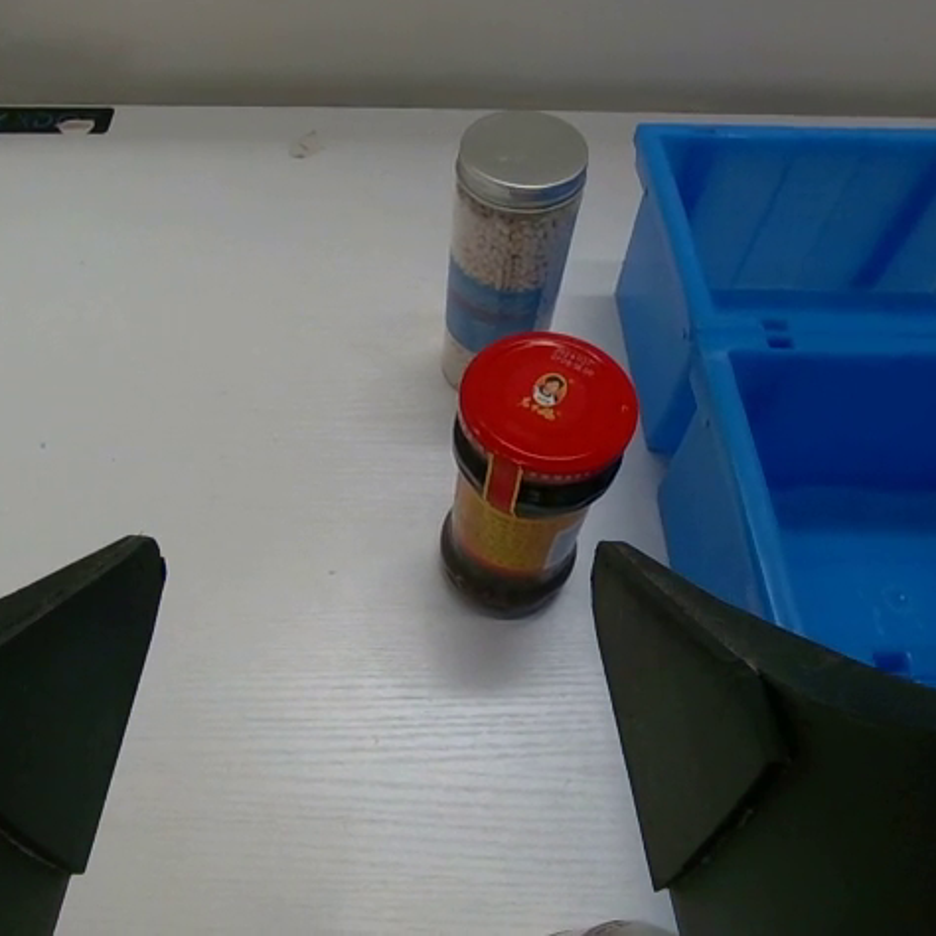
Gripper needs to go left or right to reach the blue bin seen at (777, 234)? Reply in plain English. The side of the gripper that the blue bin seen at (777, 234) is on is the right.
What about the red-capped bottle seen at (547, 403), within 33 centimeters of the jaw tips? yes
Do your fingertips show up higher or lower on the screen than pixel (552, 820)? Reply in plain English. In the frame, the fingertips appear higher than pixel (552, 820).
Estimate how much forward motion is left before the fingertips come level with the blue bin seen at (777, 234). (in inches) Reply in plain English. Along where the gripper points, the separation between its tips and the blue bin seen at (777, 234) is 12.7 inches.
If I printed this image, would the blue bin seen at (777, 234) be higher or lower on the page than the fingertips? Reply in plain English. The blue bin seen at (777, 234) is higher in the image.
